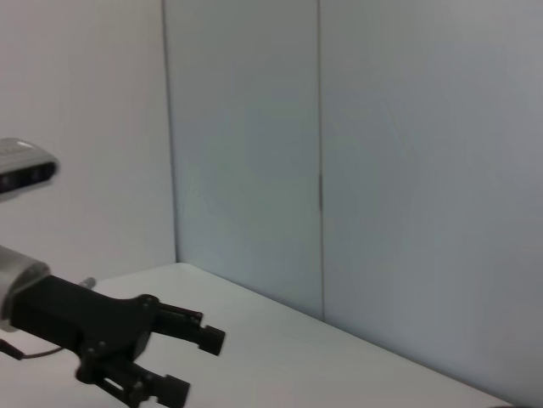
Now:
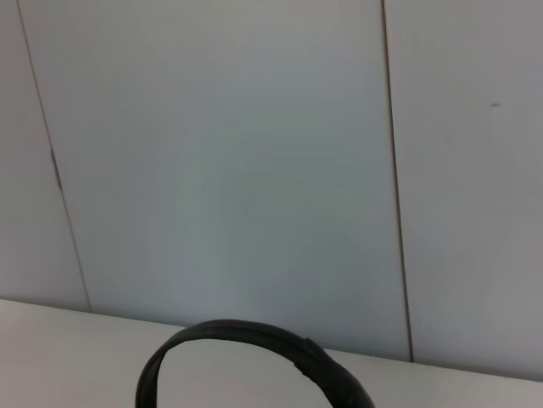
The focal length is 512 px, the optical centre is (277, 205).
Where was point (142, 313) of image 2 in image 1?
[373, 336]
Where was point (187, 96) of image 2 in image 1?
[464, 148]
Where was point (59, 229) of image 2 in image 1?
[311, 242]
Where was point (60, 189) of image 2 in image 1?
[320, 209]
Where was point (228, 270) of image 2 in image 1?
[472, 322]
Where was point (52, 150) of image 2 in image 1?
[320, 175]
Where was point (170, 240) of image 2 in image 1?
[416, 277]
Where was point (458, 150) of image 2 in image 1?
out of view
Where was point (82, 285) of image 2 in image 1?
[321, 296]
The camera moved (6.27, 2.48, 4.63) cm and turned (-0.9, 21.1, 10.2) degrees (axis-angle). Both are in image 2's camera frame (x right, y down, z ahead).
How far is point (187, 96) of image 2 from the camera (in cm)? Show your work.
Match in image 1: (464, 148)
Lens distortion: small
Corrected for the turn = (464, 148) rotated by (0.9, -21.1, -10.2) degrees = (256, 129)
Parallax in x = 256 − 187 = 69 px
Pixels from centre = 256 − 277 = -21 px
Depth = (focal length × move right − pixels from centre × move ahead) / parallax = (512 × 6.27 − (-21) × 4.63) / 69 = (3210.24 − (-97.23)) / 69 = 3307.47 / 69 = 47.9 cm
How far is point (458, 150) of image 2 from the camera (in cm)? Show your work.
Match in image 1: out of view, so can't triangulate
Depth by eye ≈ 39.0 cm
